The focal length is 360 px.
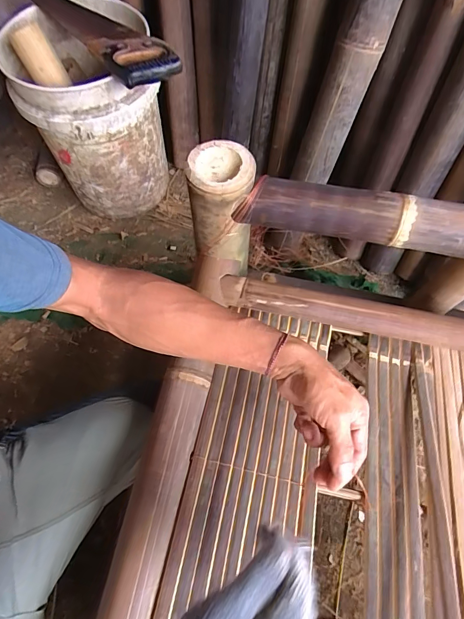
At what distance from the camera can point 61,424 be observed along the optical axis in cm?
49.7

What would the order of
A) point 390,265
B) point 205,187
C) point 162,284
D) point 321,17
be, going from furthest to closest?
point 390,265 > point 321,17 > point 205,187 > point 162,284

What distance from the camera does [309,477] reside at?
428 millimetres

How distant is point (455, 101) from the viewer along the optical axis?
621mm

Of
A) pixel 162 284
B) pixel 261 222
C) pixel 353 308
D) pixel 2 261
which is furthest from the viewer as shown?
pixel 353 308

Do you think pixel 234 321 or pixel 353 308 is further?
pixel 353 308

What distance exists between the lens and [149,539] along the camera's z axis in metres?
0.40

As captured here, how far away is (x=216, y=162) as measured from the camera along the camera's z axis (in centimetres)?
43.9

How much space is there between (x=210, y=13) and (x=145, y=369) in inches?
29.31

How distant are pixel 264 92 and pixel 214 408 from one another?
26.00 inches

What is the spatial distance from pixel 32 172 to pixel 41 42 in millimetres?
464

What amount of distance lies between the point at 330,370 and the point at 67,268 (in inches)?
10.44

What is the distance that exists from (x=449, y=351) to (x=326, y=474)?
284mm

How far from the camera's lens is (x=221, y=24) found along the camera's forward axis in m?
0.73

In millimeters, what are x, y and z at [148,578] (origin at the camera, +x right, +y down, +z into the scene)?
(-91, 295, 384)

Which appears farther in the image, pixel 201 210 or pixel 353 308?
pixel 353 308

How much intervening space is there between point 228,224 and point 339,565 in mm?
651

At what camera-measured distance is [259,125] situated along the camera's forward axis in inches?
32.28

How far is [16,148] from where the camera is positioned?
1.11m

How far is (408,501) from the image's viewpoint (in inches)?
16.67

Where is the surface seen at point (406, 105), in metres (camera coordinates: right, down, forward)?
(0.317, -0.370, 0.683)

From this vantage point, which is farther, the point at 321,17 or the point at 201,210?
the point at 321,17

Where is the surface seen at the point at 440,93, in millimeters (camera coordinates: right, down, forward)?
(350, -362, 632)
